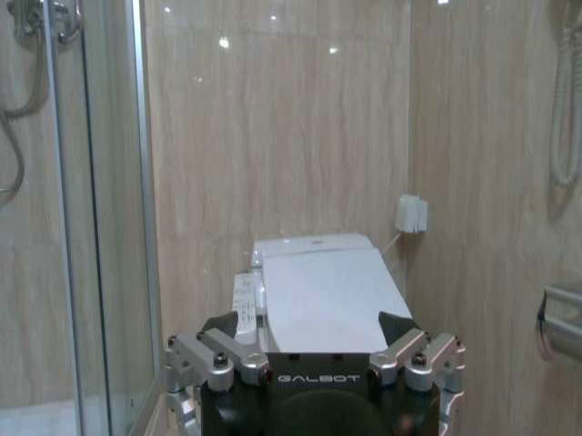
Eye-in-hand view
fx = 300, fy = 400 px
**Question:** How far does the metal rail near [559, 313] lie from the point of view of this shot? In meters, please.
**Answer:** I'd say 0.598 meters.

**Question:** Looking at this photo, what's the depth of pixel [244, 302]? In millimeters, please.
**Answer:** 806 millimeters from the camera.

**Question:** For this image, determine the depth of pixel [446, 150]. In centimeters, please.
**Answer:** That's 102.3 centimeters.

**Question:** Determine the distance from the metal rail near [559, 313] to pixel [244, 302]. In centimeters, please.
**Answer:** That's roughly 70.5 centimeters.

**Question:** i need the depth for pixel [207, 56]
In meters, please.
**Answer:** About 1.075 meters.

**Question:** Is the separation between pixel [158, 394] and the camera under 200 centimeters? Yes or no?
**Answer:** yes

